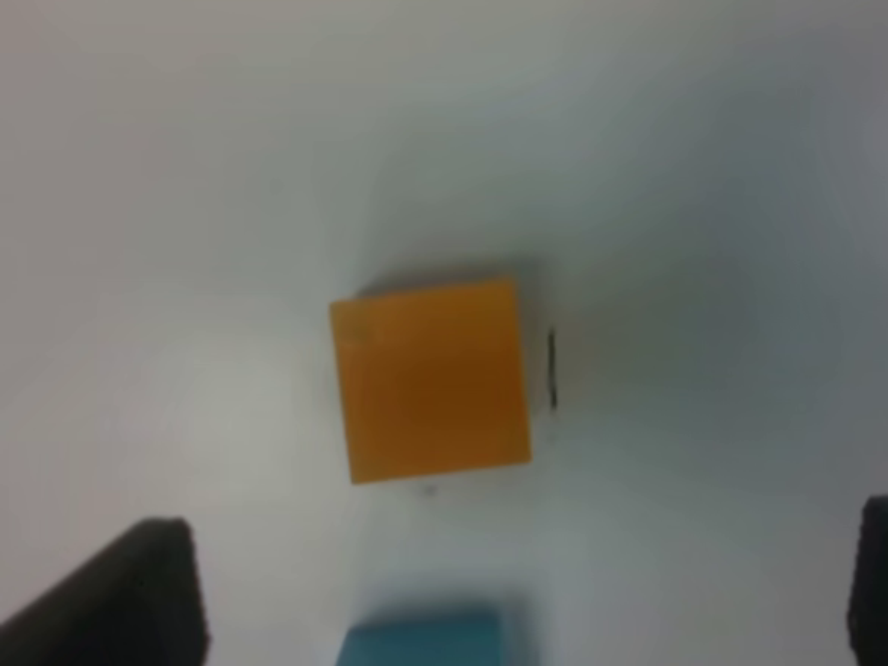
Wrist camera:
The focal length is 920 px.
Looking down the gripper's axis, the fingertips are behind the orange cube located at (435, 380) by 3.1 inches.
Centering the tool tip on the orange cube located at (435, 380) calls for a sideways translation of 0.4 inches left.
